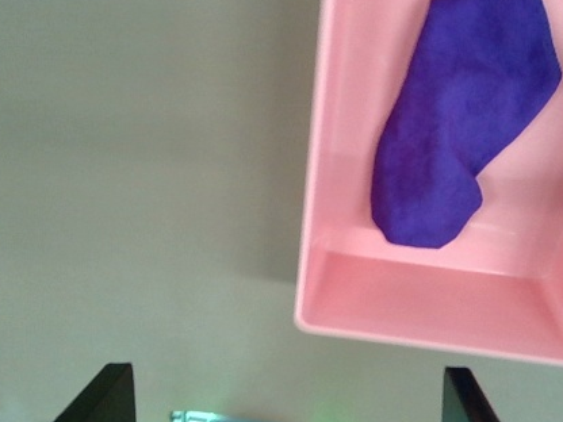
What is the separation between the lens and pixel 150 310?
0.591 meters

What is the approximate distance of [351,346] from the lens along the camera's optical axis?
1.884ft

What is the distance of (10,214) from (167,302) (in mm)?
180

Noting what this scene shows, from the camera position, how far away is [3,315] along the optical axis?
63.2cm

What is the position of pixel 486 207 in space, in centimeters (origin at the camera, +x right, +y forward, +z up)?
(18.5, 45.9, 0.3)

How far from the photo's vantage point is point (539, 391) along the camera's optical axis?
0.565m

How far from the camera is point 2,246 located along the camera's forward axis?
57.7 centimetres

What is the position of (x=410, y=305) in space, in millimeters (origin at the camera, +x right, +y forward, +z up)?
(114, 456, -83)

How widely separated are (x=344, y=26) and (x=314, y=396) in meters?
0.428

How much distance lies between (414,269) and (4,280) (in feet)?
1.449

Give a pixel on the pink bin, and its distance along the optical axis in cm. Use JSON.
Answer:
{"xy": [435, 322], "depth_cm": 43.9}

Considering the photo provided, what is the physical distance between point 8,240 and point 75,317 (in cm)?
11.3

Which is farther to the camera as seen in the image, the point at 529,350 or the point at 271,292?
the point at 271,292

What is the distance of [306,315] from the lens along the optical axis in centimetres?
43.4

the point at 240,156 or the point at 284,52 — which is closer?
the point at 284,52

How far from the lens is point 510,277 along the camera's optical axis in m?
0.490

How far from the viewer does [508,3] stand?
358 millimetres

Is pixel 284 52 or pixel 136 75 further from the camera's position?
pixel 136 75
